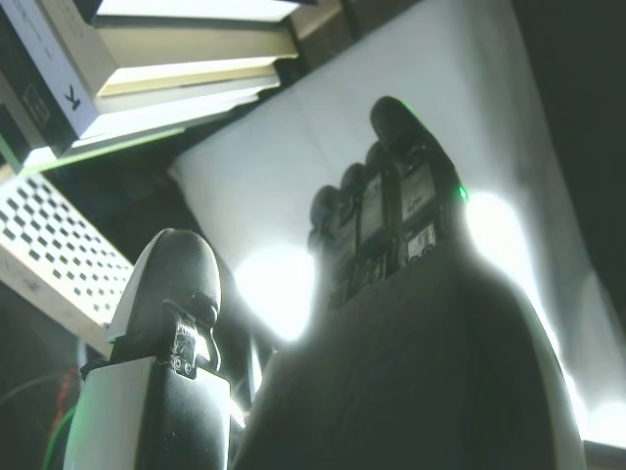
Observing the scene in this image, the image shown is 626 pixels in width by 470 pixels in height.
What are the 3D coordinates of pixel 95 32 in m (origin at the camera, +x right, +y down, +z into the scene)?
(-0.117, -0.106, 0.153)

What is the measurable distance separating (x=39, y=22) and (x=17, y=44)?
0.031m

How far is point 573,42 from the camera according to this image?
33.0 cm

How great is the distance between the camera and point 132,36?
164mm

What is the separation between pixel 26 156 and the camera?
0.209 m

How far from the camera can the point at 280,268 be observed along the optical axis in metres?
0.540

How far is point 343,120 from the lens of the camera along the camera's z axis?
37.0 cm

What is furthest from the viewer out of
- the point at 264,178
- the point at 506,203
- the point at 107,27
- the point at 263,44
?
the point at 264,178

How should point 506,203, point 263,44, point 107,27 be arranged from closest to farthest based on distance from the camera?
1. point 107,27
2. point 263,44
3. point 506,203

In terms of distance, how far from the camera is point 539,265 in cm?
38.7

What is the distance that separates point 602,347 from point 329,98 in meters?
0.531

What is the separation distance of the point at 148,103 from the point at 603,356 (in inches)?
25.57

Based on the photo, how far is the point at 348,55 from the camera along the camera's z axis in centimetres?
33.5

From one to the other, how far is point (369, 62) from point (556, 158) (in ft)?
0.819

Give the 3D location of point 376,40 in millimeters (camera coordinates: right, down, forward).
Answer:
(40, -205, 315)

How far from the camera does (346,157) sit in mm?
389

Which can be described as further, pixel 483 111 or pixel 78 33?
pixel 483 111

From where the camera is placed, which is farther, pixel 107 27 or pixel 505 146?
pixel 505 146

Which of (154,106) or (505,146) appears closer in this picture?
(154,106)

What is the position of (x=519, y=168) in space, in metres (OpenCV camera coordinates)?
(0.189, -0.083, 0.329)

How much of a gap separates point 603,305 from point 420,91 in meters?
0.404

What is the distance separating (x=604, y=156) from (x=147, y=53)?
1.489ft

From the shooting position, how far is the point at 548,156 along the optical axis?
36.7 cm
